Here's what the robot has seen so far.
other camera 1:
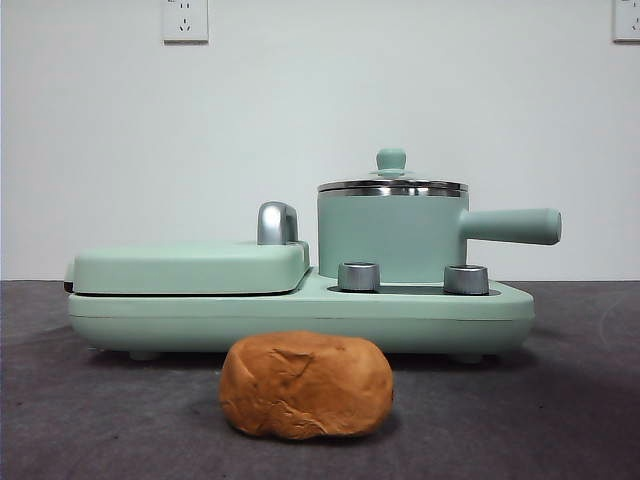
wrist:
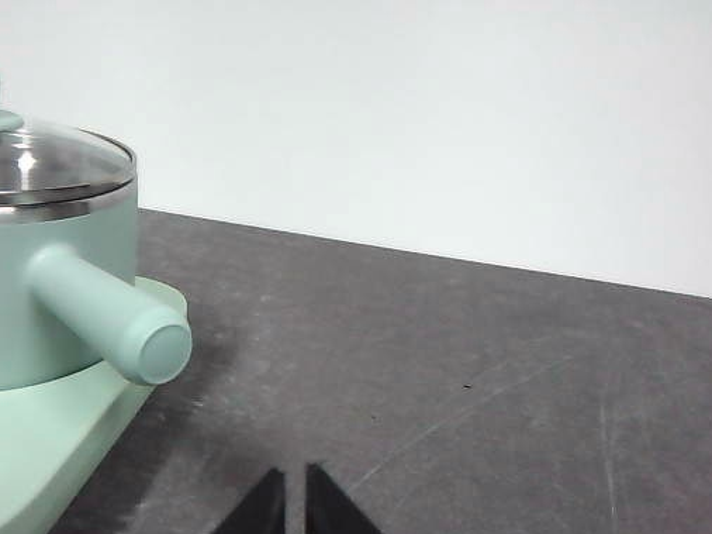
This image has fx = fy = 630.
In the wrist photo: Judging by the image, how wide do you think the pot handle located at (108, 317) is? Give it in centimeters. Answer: 2.9 cm.
